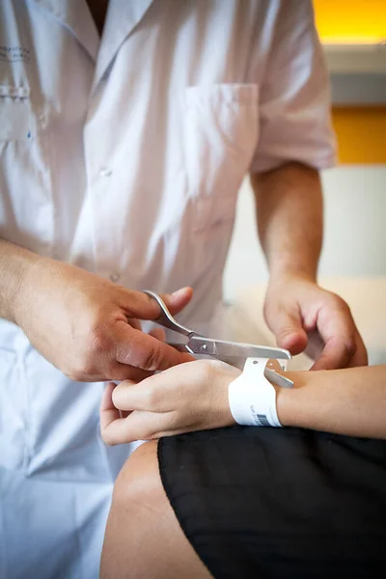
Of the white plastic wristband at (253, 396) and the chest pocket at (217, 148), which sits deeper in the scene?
chest pocket
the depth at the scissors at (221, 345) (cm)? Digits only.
69.6
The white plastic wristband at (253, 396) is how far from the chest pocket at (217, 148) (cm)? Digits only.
31.5
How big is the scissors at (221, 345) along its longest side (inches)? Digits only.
6.0
